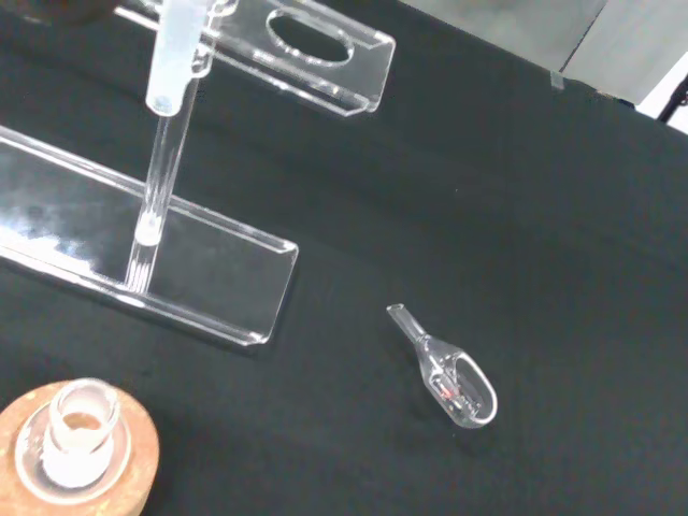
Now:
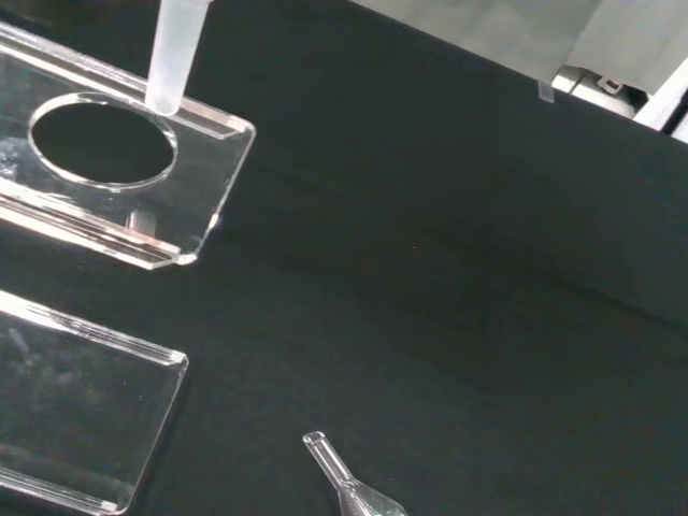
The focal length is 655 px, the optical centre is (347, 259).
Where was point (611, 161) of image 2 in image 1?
[612, 137]
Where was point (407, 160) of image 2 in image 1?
[446, 124]
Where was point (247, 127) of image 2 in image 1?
[389, 40]
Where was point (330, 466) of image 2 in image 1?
[409, 327]
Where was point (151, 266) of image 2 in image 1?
[346, 113]
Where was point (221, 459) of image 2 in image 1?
[329, 317]
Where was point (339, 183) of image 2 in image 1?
[393, 137]
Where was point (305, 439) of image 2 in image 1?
[389, 308]
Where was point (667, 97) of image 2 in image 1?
[656, 98]
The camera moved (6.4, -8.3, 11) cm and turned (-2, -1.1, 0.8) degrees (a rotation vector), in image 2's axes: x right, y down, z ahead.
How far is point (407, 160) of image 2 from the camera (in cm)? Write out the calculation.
In image 1: (446, 124)
Lens distortion: small
Corrected for the turn = (446, 124) rotated by (2, 1.1, -0.8) degrees = (458, 98)
Shift in y = 98 - 160 = -62 px
Pixels from centre = 98 - 259 = -161 px
Depth = (focal length * move down - pixels from centre * move ahead) / shift = (655 * (-8.3) - (-161) * 11) / (-62) = (-5436.5 - (-1771)) / (-62) = -3665.5 / (-62) = 59.1 cm
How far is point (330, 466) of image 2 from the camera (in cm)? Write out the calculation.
In image 1: (409, 327)
Lens distortion: small
Corrected for the turn = (409, 327) rotated by (2, 1.1, -0.8) degrees = (422, 303)
Shift in y = 303 - 466 = -163 px
Pixels from centre = 303 - 259 = 44 px
Depth = (focal length * move down - pixels from centre * move ahead) / shift = (655 * (-8.3) - 44 * 11) / (-163) = (-5436.5 - 484) / (-163) = -5920.5 / (-163) = 36.3 cm
